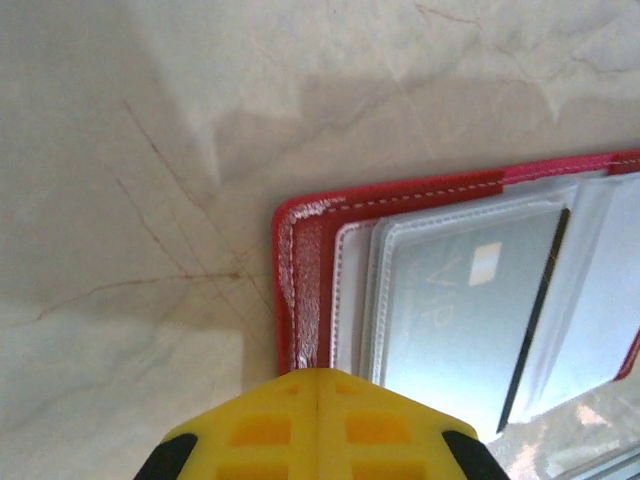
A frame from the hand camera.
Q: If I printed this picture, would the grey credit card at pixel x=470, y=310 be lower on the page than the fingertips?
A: No
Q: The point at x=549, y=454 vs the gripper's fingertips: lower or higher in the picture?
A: Lower
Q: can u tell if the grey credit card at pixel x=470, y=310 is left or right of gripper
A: Right
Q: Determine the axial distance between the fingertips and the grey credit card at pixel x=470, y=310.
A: Around 1.8 cm
